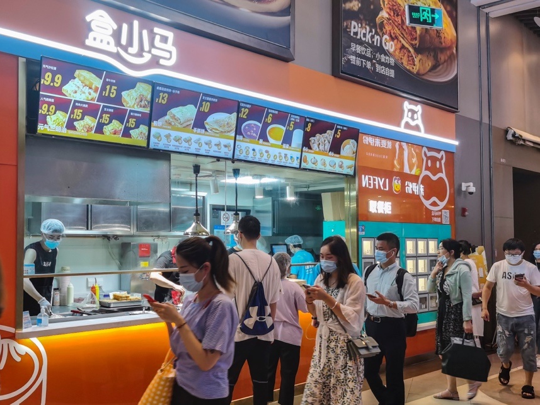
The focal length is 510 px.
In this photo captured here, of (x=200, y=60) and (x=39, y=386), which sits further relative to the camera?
(x=200, y=60)

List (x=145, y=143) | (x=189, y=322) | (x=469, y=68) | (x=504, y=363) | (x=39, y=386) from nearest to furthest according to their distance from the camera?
(x=189, y=322)
(x=39, y=386)
(x=145, y=143)
(x=504, y=363)
(x=469, y=68)

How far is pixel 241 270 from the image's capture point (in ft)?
13.0

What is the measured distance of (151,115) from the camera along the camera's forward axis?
4.59 metres

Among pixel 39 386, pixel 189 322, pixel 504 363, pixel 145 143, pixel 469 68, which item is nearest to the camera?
pixel 189 322

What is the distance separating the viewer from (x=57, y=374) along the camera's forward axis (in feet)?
12.6

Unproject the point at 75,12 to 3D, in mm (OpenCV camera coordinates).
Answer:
(-1615, -1573, 4218)

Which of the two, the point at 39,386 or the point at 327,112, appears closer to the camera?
the point at 39,386

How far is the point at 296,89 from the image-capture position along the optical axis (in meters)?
5.93

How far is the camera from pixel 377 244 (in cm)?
443

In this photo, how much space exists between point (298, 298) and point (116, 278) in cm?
337

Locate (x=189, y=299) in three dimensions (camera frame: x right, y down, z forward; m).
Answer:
(-0.42, 0.51, 2.69)

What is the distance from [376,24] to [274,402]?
495 centimetres

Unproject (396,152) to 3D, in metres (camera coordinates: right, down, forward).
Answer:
(1.78, -0.70, 7.17)

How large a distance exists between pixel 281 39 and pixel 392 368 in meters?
3.66

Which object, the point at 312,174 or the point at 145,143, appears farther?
the point at 312,174

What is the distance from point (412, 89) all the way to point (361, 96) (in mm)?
1143

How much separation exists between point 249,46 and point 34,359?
11.9 feet

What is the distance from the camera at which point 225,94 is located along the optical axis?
5.26 meters

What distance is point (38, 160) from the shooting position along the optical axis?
165 inches

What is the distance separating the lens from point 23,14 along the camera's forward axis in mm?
3962

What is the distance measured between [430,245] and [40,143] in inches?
219

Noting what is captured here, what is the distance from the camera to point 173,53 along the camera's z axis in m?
4.85
